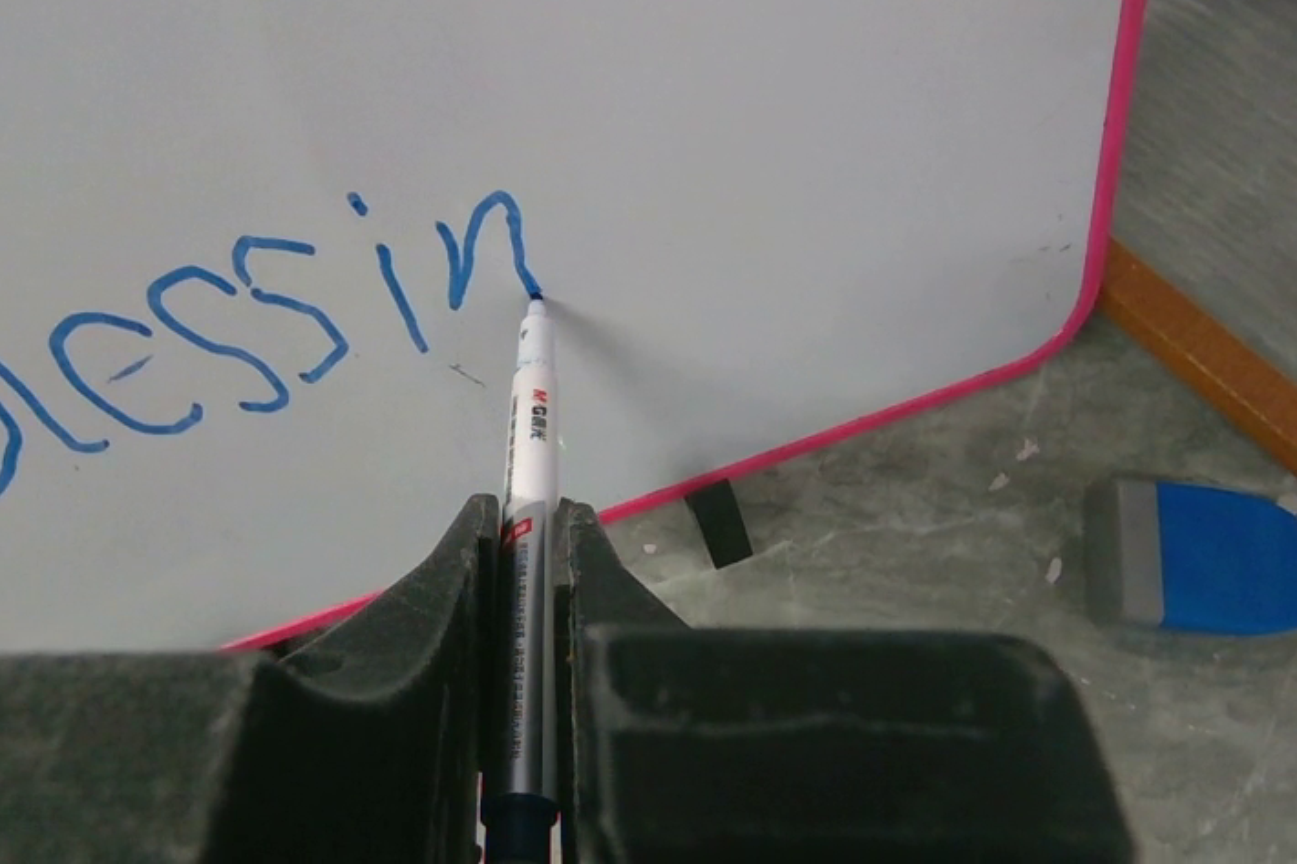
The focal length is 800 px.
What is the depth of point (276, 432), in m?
0.198
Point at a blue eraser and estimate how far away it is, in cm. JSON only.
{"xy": [1204, 556], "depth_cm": 22.7}
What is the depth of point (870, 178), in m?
0.174
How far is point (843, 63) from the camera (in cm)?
15.9
